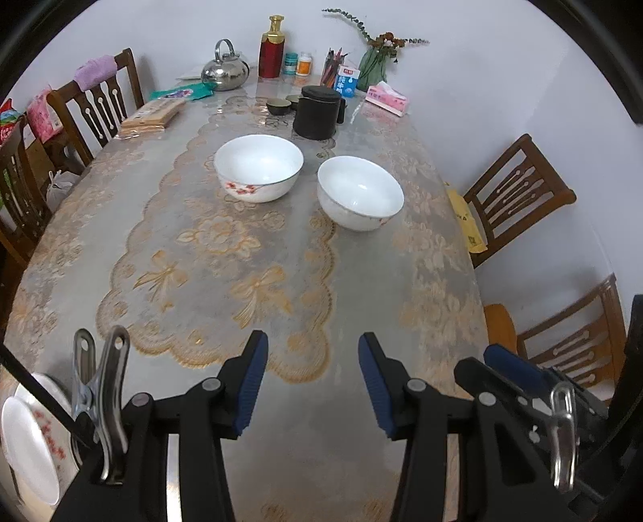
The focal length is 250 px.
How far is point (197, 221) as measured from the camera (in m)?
0.32

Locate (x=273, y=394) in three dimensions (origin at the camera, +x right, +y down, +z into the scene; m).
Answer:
(-0.039, 0.125, 0.234)

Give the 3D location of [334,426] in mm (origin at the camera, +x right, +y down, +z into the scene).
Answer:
(24, 162, 226)

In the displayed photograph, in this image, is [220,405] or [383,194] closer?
[220,405]

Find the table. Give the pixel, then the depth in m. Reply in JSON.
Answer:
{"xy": [281, 449], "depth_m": 0.206}

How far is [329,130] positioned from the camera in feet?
1.50

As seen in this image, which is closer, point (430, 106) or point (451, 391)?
point (451, 391)

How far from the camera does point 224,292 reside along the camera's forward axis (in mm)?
278

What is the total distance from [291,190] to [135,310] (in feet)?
0.94

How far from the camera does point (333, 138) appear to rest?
482 millimetres

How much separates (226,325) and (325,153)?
371mm

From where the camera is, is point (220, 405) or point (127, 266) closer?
point (220, 405)

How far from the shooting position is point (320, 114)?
0.41 meters

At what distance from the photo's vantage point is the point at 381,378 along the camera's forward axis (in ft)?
0.27

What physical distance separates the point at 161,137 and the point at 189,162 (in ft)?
0.48

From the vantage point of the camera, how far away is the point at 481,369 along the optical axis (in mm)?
104

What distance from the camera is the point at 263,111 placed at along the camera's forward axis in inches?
19.88

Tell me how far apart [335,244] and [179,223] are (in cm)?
22.6

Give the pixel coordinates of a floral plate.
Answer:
(28, 441)
